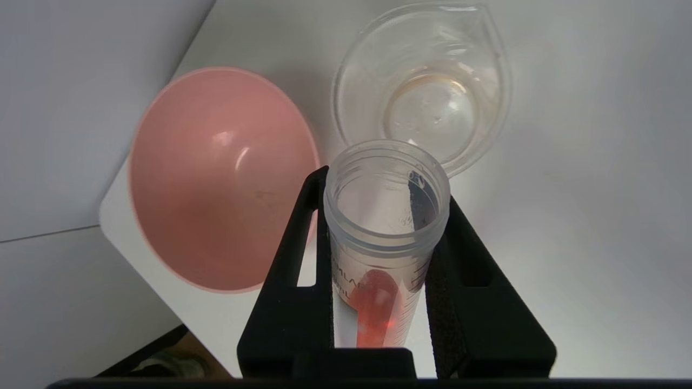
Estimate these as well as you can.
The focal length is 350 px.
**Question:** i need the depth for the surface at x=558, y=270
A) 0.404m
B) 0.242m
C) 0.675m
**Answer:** B

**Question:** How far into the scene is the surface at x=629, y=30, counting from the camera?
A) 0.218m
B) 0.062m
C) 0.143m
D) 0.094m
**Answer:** A

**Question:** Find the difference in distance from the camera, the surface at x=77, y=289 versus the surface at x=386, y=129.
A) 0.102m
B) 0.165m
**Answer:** B

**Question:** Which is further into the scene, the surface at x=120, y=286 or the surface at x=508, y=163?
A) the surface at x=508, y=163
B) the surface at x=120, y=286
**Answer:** B

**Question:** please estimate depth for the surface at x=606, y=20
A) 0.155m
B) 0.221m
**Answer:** B

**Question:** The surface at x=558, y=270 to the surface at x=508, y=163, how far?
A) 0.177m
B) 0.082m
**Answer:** B

